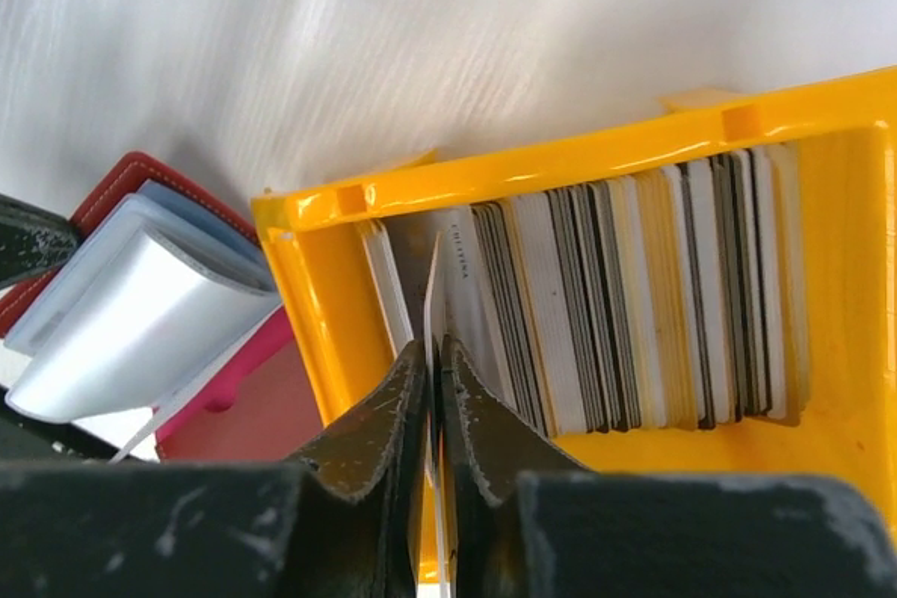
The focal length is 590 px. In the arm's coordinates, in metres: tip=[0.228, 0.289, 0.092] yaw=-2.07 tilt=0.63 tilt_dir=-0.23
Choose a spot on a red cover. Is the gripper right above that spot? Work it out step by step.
Red cover: pixel (136, 168)
Where the gripper would land: (463, 297)
Error right in the picture ≈ -0.116 m
Error up in the picture ≈ 0.038 m
Picture right, in the arm's axes = (cos(yaw), sin(yaw)) = (cos(-2.07), sin(-2.07)) = (-0.479, -0.878)
Picture up, in the arm's axes = (-sin(yaw), cos(yaw)) = (0.878, -0.479)
Move = error right * picture right + error up * picture up = -0.116 * (-0.479, -0.878) + 0.038 * (0.878, -0.479) = (0.089, 0.084) m
Goal = tip + move = (0.228, 0.289) + (0.089, 0.084) = (0.317, 0.373) m
Length of the move = sqrt(0.089^2 + 0.084^2) = 0.122 m
Lined up (within 0.02 m)? 0.122 >= 0.02, so no
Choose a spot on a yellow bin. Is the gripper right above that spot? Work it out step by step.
Yellow bin: pixel (858, 129)
Where the gripper would land: (463, 297)
Error right in the picture ≈ 0.091 m
Error up in the picture ≈ 0.056 m
Picture right, in the arm's axes = (cos(yaw), sin(yaw)) = (cos(-2.07), sin(-2.07)) = (-0.479, -0.878)
Picture up, in the arm's axes = (-sin(yaw), cos(yaw)) = (0.878, -0.479)
Move = error right * picture right + error up * picture up = 0.091 * (-0.479, -0.878) + 0.056 * (0.878, -0.479) = (0.006, -0.107) m
Goal = tip + move = (0.228, 0.289) + (0.006, -0.107) = (0.234, 0.182) m
Length of the move = sqrt(0.006^2 + (-0.107)^2) = 0.107 m
Lined up (within 0.02 m)? 0.107 >= 0.02, so no
